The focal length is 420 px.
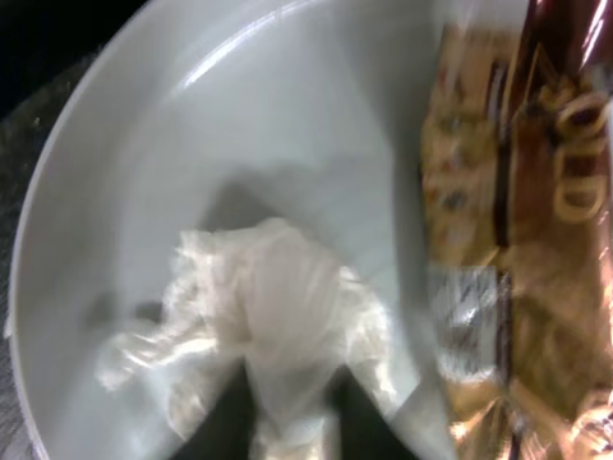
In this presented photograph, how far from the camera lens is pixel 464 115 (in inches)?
3.49

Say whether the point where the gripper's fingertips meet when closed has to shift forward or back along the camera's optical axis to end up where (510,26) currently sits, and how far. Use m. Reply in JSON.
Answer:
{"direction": "back", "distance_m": 0.018}

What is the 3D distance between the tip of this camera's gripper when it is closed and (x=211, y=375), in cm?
2.0

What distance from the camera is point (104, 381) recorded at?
103mm

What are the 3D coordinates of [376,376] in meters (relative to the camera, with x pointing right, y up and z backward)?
(0.018, -0.037, -0.106)

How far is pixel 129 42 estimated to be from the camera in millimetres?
86

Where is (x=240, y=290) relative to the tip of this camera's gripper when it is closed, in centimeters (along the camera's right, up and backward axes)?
(-1.2, 2.0, 0.0)

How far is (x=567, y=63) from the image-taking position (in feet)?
0.239

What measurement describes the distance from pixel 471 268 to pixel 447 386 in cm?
3.6

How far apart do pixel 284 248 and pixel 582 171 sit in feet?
0.203

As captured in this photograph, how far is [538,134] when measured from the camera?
3.16 inches

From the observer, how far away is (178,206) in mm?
106

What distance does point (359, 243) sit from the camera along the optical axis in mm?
114

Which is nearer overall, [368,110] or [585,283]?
[585,283]

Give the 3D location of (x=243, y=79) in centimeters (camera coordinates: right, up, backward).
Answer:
(-1.5, 3.6, -10.1)

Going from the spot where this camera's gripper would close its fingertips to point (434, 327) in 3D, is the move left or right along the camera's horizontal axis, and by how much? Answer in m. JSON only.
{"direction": "right", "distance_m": 0.036}

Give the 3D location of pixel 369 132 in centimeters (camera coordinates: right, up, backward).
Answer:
(1.6, 2.6, -10.9)

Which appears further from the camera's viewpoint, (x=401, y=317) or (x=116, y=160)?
(x=401, y=317)

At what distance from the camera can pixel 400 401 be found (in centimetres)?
12.1

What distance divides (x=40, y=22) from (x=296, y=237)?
7.5 cm

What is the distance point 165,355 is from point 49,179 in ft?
0.162

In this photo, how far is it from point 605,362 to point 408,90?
0.076m

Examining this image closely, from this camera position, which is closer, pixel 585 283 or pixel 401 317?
pixel 585 283

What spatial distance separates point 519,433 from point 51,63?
0.141 meters

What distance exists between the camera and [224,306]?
0.096 m
